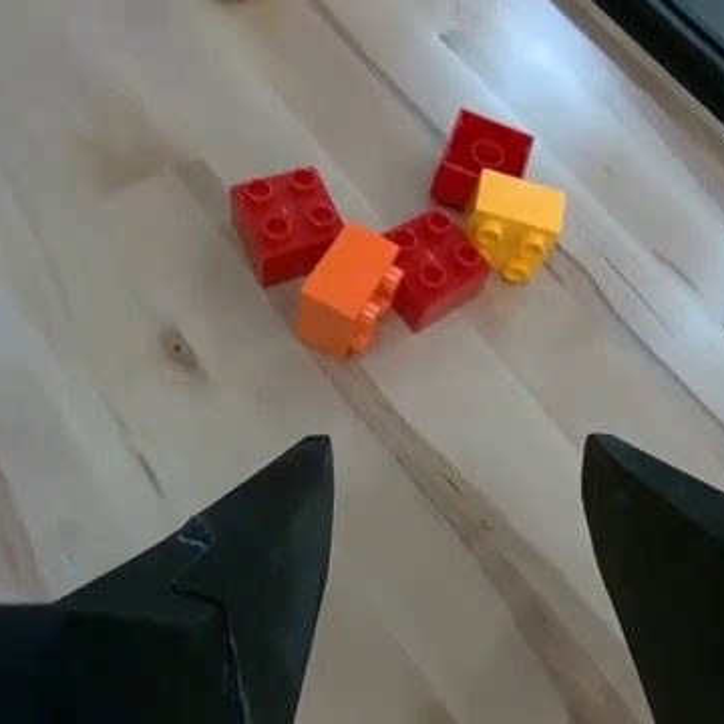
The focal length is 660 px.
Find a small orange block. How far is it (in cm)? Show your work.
Position in the image: (354, 280)
Edges: (319, 348), (378, 236)
Span in pixels = sqrt((378 - 319)^2 + (348 - 236)^2) = 127 px
Physical span: about 4.2 cm
Distance from the camera = focal length * physical span / span in pixels = 660 * 4.2 / 127 = 21.8 cm
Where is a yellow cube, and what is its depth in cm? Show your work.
Position in the image: (519, 208)
Edges: (469, 214), (556, 243)
Span in pixels = sqrt((556 - 469)^2 + (243 - 214)^2) = 92 px
Physical span: about 3.3 cm
Distance from the camera = focal length * physical span / span in pixels = 660 * 3.3 / 92 = 23.7 cm
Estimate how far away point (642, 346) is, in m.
0.255
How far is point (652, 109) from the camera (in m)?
0.316
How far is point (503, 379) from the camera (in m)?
0.237
